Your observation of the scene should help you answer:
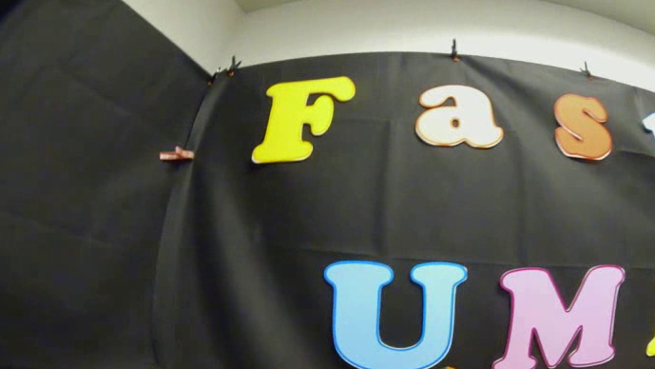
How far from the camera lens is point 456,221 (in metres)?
0.69

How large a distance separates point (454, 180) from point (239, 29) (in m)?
1.51

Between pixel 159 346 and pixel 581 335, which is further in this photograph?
pixel 159 346

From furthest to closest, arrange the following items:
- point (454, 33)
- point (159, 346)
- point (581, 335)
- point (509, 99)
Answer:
1. point (454, 33)
2. point (509, 99)
3. point (159, 346)
4. point (581, 335)

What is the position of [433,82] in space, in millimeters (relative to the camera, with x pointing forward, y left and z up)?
(897, -317, 383)

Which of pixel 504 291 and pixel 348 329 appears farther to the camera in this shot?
pixel 348 329

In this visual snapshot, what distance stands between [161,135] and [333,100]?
576 mm

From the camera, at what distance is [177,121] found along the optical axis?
97.5 cm

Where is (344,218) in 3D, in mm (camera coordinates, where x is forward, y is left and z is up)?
(780, -43, -97)

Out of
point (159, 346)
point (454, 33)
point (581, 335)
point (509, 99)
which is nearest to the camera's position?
point (581, 335)

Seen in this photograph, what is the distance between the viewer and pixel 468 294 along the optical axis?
60.1 cm

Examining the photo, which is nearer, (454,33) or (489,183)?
(489,183)

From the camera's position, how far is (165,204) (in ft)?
2.88

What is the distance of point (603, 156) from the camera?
60.3 centimetres

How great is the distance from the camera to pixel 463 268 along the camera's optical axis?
24.83 inches

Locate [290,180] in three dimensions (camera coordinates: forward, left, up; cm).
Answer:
(88.0, 10.7, 1.6)

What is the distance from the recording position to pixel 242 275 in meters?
0.78

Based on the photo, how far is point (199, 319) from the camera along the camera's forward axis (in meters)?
0.75

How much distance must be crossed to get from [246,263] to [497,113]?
2.805ft

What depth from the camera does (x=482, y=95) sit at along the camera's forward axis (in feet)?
2.69

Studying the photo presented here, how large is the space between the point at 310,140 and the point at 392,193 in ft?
1.05

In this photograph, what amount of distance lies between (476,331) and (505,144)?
0.56 metres

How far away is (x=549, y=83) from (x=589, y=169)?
0.37m
